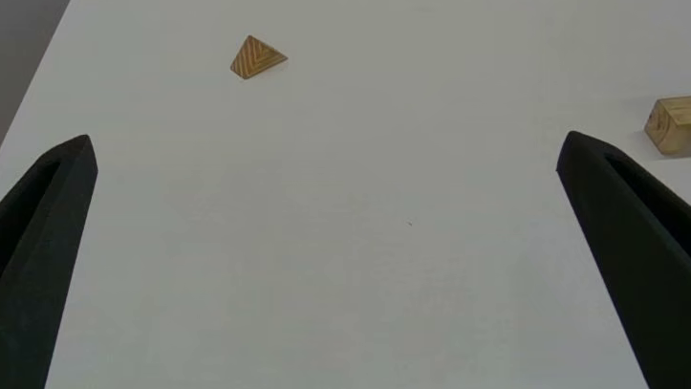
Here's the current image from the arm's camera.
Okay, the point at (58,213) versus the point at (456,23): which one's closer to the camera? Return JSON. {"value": "point at (58,213)"}
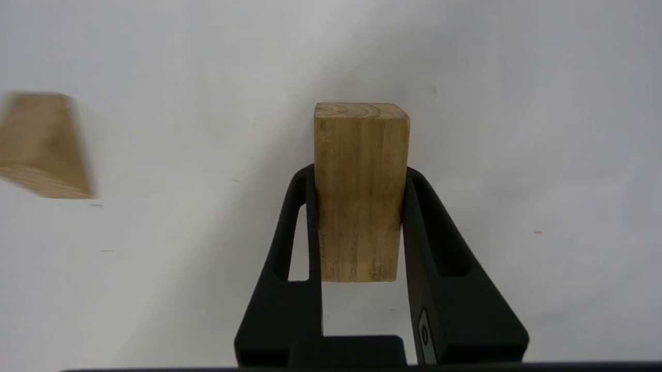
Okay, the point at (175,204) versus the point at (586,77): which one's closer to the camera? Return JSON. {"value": "point at (586,77)"}
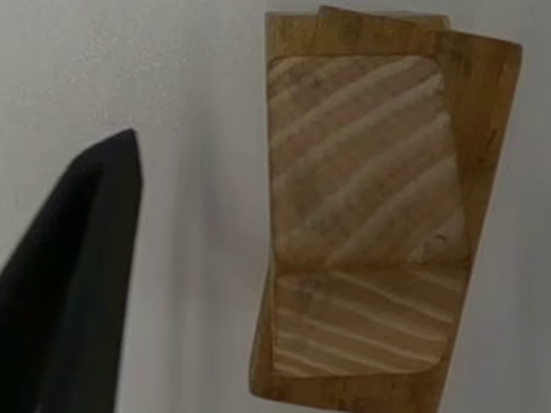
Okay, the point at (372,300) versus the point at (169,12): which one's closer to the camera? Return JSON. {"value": "point at (372,300)"}
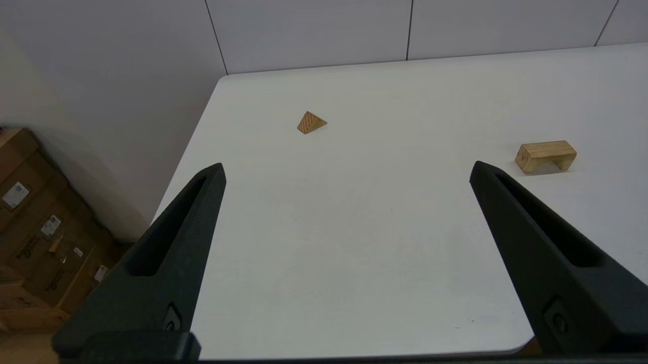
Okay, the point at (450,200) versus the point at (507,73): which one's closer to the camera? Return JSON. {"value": "point at (450,200)"}
